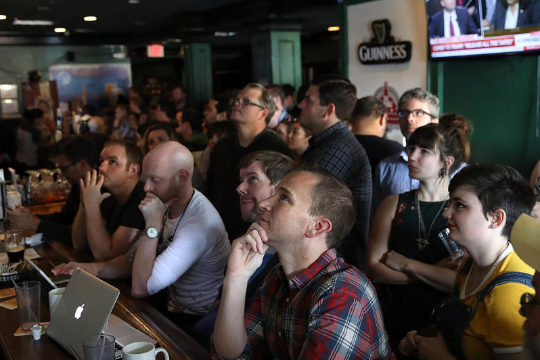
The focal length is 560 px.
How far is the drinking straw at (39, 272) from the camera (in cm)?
232.6
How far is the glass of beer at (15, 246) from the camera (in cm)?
294.7
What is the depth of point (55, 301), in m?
2.031
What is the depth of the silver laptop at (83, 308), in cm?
178.7
